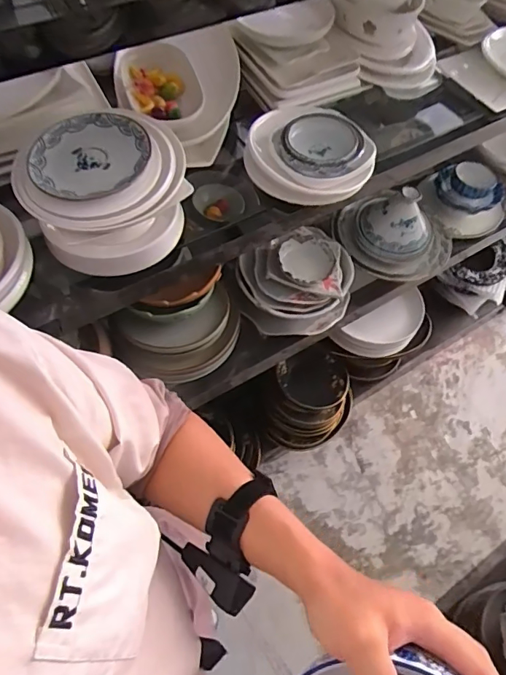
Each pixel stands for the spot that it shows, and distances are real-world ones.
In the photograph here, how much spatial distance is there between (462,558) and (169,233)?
1.409m

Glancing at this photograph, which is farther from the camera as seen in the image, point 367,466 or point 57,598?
point 367,466

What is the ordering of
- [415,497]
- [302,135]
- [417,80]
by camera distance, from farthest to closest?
[415,497], [417,80], [302,135]

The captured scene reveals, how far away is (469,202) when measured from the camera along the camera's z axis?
1268 millimetres

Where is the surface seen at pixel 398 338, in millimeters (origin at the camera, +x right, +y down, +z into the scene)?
(450, 3, 1401)

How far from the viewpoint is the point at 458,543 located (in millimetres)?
1491

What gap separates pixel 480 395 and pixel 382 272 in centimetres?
91.5

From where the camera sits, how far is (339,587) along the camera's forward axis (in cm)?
32.4

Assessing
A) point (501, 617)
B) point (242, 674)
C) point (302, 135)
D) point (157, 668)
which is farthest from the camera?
point (242, 674)

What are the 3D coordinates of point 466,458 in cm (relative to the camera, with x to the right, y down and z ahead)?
(77.5, 43.8, 164.4)

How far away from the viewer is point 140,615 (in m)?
0.307

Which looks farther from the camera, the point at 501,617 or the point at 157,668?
the point at 501,617

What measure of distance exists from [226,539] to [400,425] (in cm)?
144.2

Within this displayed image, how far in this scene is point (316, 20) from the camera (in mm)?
938

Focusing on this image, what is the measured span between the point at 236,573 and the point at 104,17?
64.3 centimetres

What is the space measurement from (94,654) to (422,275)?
1.133 meters

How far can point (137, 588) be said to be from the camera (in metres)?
0.302

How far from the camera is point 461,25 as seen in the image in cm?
115.6

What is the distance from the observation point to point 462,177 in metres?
1.358

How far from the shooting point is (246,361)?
1.114 meters

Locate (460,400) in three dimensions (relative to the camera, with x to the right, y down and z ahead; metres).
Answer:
(0.820, 0.249, 1.789)

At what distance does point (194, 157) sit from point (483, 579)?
4.849ft
